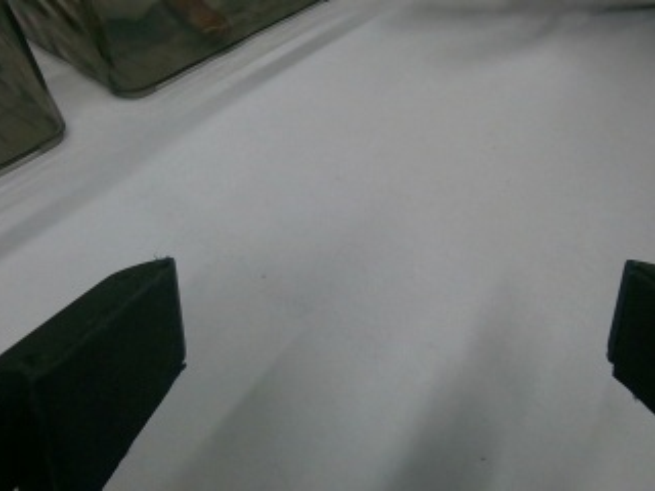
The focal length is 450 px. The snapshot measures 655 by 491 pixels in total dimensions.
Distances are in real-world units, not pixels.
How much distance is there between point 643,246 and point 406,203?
0.309ft

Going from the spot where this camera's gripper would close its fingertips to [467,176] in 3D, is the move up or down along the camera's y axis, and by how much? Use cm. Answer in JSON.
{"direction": "up", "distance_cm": 3.6}

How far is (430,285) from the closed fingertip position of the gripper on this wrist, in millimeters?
38

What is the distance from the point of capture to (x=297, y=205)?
0.163 meters

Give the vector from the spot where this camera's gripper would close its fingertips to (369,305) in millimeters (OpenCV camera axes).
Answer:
(-4, 12, 28)

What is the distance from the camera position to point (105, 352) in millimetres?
67

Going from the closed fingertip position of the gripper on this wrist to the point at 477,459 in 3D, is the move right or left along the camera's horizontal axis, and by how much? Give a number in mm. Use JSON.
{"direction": "right", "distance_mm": 23}

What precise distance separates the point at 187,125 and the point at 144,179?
1.29 inches

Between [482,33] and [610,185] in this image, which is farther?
[482,33]

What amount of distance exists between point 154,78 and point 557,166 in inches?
6.99

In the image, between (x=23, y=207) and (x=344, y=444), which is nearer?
(x=344, y=444)

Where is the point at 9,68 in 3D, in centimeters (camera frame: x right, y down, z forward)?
(-10.0, -5.6, 14.6)

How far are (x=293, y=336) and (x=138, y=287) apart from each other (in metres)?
0.064

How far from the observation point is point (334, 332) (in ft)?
0.441

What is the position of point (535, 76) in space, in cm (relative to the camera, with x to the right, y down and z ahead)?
(11.1, -9.0, 23.0)

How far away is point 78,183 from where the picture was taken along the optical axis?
0.533ft

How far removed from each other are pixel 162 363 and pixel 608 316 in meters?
0.139

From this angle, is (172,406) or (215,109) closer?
(172,406)

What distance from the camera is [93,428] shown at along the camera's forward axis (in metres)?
0.065

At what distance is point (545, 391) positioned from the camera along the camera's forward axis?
0.127m

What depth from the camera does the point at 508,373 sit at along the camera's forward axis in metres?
0.129

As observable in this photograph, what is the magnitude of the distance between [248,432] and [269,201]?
8.0cm

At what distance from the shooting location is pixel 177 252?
148 millimetres

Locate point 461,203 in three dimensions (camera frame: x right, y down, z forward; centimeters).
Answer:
(5.2, -1.6, 17.0)

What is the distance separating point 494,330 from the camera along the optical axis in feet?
0.452

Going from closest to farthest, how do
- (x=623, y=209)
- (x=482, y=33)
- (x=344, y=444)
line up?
(x=344, y=444)
(x=623, y=209)
(x=482, y=33)

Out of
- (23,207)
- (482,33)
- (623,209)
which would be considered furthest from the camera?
(482,33)
